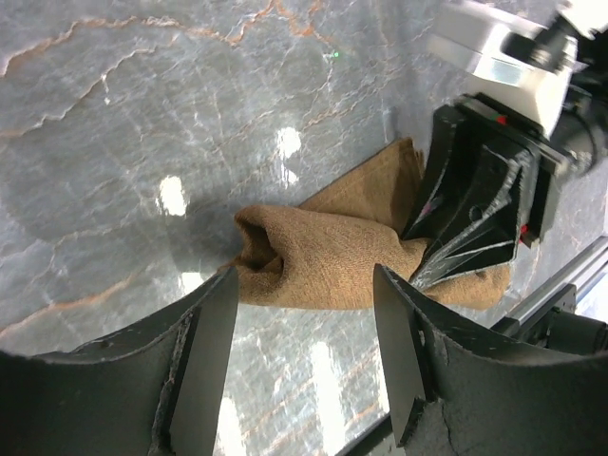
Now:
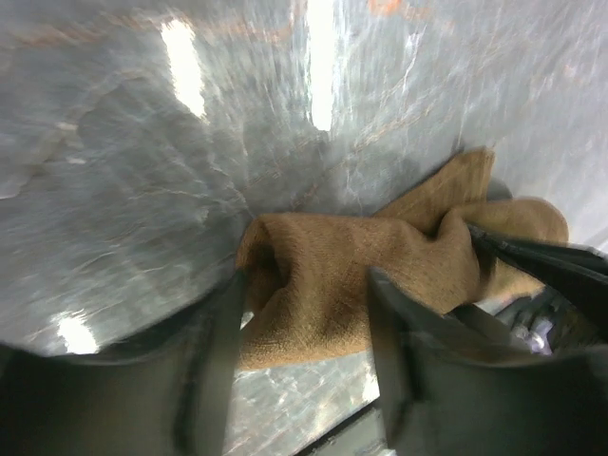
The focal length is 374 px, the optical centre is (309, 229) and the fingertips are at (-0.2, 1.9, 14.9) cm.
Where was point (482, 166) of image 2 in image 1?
[410, 156]
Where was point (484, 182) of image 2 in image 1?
[421, 168]
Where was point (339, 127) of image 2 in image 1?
[286, 110]
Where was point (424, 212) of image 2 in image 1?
[374, 189]
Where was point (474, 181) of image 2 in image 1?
[411, 166]
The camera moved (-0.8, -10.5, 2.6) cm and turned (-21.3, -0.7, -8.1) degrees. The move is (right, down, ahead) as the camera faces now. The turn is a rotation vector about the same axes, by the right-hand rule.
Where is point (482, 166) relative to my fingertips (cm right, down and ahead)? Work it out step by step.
In image 1: (410, 156)
Lens distortion: small
With the camera's turn undone = (410, 156) rotated by (21.3, 0.7, 8.1) degrees = (452, 11)
Shift in y = 11 - 166 = -155 px
Pixels from centre = 11 - 229 = -218 px
Depth = (focal length * move down - pixels from centre * move ahead) / shift = (374 * (-10.5) - (-218) * 2.6) / (-155) = (-3927 - (-566.8)) / (-155) = -3360.2 / (-155) = 21.7 cm
Right of the camera = (x - centre x) * depth / focal length = (482 - 309) * 21.7 / 374 = 10.0 cm
Down from the camera = (y - centre y) * depth / focal length = (166 - 229) * 21.7 / 374 = -3.7 cm
From the fingertips = (right, down, depth) - fingertips = (10.0, -3.7, 21.7) - (-0.2, 1.9, 14.9) = (10.2, -5.6, 6.8) cm
If I closed now, would that point be between the fingertips? no
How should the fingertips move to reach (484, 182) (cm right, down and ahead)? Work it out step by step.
In image 1: (421, 168)
Lens distortion: small
With the camera's turn undone = (421, 168) rotated by (21.3, 0.7, 8.1) degrees = (461, 29)
Shift in y = 29 - 182 = -153 px
Pixels from centre = 29 - 229 = -200 px
Depth = (focal length * move down - pixels from centre * move ahead) / shift = (374 * (-10.5) - (-200) * 2.6) / (-153) = (-3927 - (-520)) / (-153) = -3407 / (-153) = 22.3 cm
Right of the camera: about 10.6 cm
Down from the camera: about -2.8 cm
From the fingertips = (right, down, depth) - fingertips = (10.6, -2.8, 22.3) - (-0.2, 1.9, 14.9) = (10.8, -4.7, 7.4) cm
If I closed now, would that point be between the fingertips? no
